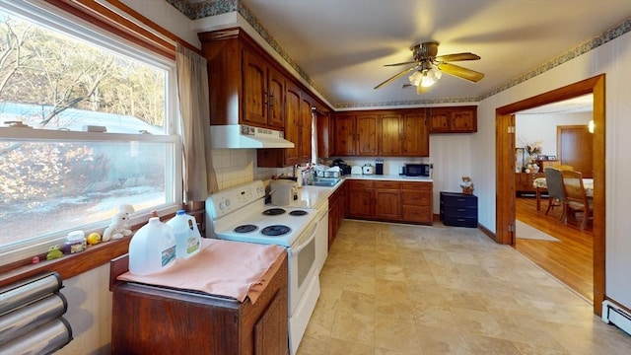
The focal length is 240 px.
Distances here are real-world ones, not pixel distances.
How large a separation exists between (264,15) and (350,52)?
97cm

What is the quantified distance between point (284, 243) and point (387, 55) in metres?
2.14

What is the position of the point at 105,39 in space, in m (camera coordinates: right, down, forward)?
(-1.07, -0.70, 1.24)

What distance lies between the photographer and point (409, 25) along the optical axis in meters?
1.93

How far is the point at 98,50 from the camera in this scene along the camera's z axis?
1.25m

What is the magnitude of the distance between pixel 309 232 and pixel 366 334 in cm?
89

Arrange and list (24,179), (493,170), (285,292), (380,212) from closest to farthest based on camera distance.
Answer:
(24,179)
(285,292)
(493,170)
(380,212)

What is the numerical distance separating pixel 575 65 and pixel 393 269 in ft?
8.80

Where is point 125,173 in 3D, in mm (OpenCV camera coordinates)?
(-1068, -25, 1376)

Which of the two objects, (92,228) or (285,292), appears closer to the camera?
(92,228)

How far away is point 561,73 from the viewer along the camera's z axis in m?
2.46

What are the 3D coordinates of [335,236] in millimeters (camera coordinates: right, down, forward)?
(310, 900, 3752)

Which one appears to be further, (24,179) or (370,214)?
(370,214)

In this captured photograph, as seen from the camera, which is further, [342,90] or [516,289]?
[342,90]

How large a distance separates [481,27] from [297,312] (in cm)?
262

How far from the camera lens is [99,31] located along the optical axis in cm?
120

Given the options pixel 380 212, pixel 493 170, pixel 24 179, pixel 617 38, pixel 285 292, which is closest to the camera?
pixel 24 179

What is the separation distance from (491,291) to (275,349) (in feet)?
7.43

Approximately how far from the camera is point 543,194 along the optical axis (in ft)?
22.1

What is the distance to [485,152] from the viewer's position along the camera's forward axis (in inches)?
160

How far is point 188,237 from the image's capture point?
130 centimetres

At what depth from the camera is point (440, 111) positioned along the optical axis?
457 centimetres

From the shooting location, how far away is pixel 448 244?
367 cm
